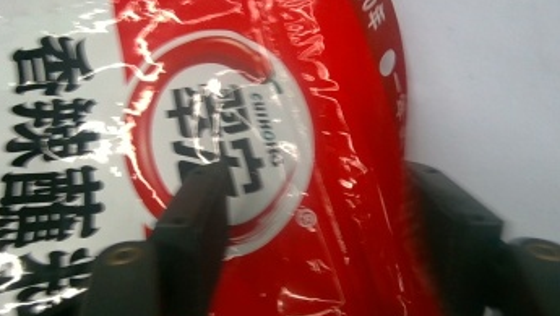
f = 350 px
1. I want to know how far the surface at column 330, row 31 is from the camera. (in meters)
0.131
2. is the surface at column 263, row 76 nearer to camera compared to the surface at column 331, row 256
No
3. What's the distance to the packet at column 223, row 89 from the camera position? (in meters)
0.126
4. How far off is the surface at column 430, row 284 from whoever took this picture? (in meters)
0.078
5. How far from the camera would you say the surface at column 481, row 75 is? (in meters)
0.130
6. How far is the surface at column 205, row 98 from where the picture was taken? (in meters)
0.125
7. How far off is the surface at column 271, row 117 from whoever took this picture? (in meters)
0.119
